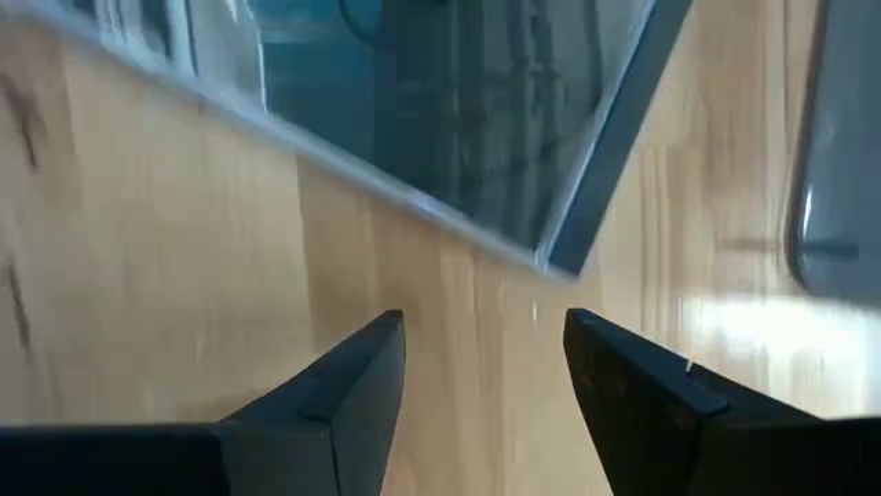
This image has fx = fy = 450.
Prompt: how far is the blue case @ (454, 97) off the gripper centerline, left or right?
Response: Roughly 8 mm to the left.

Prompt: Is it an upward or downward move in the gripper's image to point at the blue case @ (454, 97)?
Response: Should be up.

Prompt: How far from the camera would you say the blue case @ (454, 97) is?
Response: Roughly 119 mm from the viewpoint.

